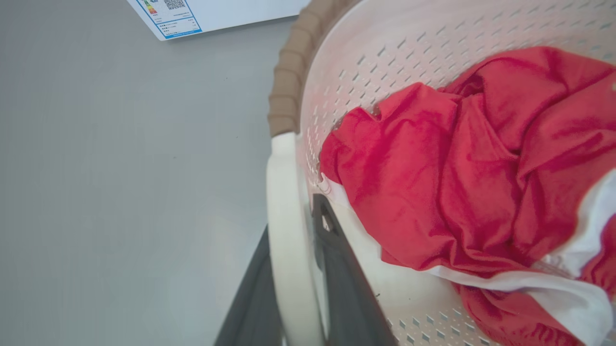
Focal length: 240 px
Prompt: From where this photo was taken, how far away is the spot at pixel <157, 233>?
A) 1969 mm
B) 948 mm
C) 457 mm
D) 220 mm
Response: D) 220 mm

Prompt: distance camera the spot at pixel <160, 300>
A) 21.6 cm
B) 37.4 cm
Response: A) 21.6 cm

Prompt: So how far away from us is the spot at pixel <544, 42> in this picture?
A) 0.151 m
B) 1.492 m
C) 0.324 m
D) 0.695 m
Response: A) 0.151 m

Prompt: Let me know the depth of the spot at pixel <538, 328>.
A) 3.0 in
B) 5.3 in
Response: B) 5.3 in

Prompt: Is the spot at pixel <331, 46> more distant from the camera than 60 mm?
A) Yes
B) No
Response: A) Yes

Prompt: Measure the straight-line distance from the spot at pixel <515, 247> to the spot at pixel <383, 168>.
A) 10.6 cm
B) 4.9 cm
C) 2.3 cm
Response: A) 10.6 cm

